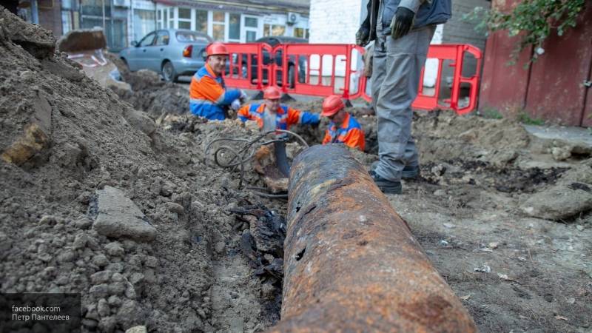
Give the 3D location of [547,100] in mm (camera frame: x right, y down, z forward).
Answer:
(4132, -1089, 7379)

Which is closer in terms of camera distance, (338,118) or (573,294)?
(573,294)

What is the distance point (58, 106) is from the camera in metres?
2.40

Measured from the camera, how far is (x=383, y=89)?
3865 mm

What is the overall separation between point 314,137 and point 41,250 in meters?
5.39

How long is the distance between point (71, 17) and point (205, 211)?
2306cm

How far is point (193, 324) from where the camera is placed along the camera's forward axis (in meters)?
1.83

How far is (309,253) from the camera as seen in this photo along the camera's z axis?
1.72 m

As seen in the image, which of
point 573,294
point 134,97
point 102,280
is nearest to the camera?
point 102,280

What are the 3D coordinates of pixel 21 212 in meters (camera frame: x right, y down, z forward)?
(-1.04, 0.17, 1.69)

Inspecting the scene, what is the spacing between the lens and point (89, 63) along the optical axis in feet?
30.2

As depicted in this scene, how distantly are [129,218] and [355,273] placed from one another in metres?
1.04

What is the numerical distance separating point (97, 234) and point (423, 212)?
270 cm

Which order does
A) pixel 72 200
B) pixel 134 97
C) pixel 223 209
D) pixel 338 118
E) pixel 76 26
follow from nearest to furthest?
pixel 72 200 → pixel 223 209 → pixel 338 118 → pixel 134 97 → pixel 76 26

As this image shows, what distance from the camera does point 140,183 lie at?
238cm

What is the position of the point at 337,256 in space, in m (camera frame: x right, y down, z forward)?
(0.14, 0.31, 1.55)

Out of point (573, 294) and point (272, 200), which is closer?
point (573, 294)

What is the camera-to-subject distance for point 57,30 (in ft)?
69.5

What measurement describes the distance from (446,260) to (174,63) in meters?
13.1

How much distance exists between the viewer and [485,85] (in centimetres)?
832

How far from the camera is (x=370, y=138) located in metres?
6.33

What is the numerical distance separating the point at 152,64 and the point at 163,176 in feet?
45.0
